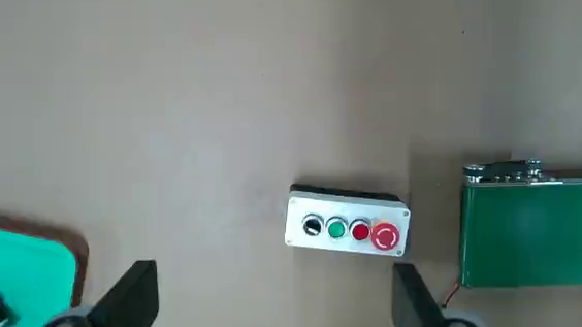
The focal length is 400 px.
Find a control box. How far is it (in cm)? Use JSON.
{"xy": [325, 218], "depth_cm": 55.4}
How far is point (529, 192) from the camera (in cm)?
55.6
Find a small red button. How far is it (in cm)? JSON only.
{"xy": [385, 235], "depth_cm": 53.9}
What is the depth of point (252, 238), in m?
0.628
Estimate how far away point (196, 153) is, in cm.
60.6
